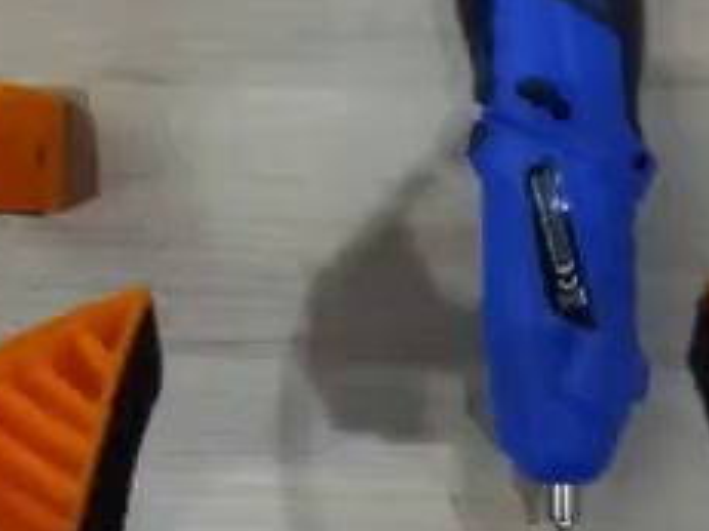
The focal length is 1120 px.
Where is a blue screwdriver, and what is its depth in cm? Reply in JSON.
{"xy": [557, 161], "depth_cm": 32.3}
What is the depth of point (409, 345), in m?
0.37
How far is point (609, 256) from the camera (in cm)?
32.5
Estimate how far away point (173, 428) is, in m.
0.38
